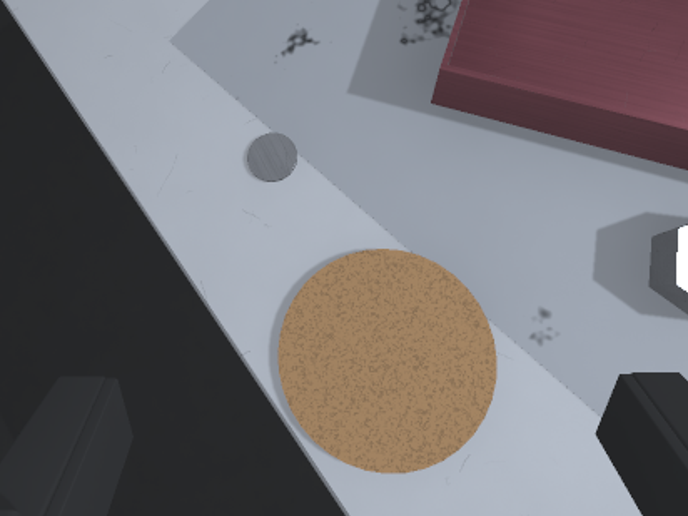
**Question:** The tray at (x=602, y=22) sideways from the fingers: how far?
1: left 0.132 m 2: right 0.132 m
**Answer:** 2

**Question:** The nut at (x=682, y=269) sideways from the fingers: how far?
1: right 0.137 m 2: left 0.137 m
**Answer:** 1

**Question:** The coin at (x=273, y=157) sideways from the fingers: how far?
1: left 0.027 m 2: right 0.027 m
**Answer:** 1

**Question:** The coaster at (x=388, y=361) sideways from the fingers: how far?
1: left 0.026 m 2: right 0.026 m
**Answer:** 2

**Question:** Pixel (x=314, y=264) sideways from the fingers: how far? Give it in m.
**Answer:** left 0.006 m

